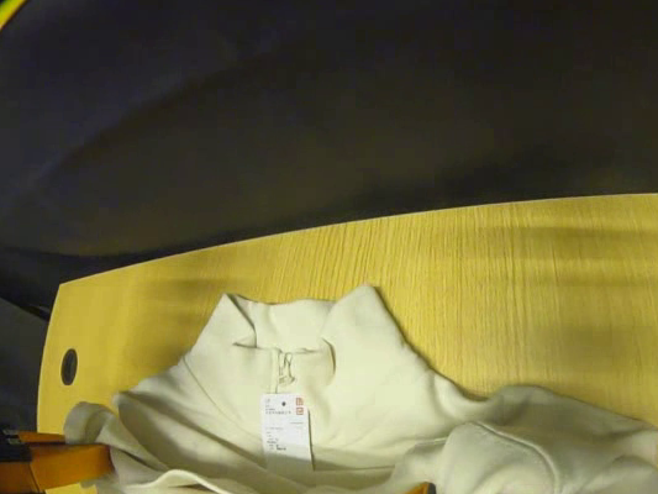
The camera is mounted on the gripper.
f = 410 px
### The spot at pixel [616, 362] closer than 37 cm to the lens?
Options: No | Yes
Yes

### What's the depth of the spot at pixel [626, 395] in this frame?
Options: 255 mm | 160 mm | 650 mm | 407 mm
160 mm

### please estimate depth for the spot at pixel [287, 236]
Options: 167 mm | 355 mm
355 mm

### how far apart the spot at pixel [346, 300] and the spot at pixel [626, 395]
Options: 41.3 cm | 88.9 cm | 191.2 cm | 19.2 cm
19.2 cm

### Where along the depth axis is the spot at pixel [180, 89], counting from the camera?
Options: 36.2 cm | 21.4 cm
21.4 cm

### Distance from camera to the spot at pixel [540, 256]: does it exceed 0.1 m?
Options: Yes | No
Yes

